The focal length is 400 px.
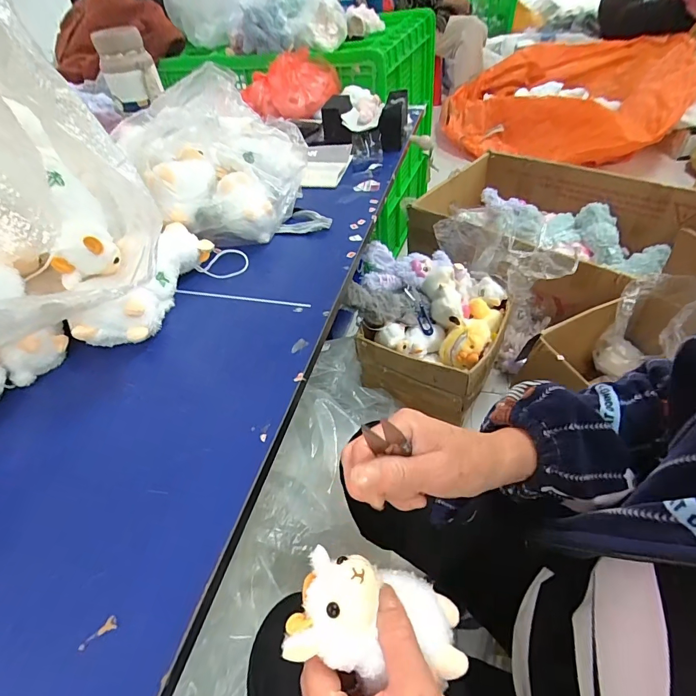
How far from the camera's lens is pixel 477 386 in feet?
2.655

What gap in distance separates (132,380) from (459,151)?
86.18 inches

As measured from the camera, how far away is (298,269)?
499 mm

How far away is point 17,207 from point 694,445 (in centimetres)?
50.5

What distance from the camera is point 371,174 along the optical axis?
686 mm

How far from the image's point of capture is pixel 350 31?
97.9cm

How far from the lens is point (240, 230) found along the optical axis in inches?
20.81

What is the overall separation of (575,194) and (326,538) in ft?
3.953

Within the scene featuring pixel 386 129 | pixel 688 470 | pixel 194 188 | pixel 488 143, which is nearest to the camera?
pixel 688 470

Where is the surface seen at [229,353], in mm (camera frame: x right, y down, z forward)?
(-123, 6, 412)

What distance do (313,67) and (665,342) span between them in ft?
2.873

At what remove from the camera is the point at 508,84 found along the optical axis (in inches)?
91.70

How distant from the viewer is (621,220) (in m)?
1.170

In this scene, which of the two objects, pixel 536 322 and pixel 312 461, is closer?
pixel 312 461

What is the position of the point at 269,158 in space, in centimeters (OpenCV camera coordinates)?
(-11.0, -26.3, 55.3)

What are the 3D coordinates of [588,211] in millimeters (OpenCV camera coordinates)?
(717, -408, 1184)

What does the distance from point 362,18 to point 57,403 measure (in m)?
1.092

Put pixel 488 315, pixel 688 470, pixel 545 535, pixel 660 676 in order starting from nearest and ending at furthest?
pixel 660 676 < pixel 688 470 < pixel 545 535 < pixel 488 315

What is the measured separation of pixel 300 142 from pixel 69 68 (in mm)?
910

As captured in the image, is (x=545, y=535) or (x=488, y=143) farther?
(x=488, y=143)

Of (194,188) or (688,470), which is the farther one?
(194,188)

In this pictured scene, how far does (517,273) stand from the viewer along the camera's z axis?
0.780 meters

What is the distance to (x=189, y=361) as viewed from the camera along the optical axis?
1.330ft
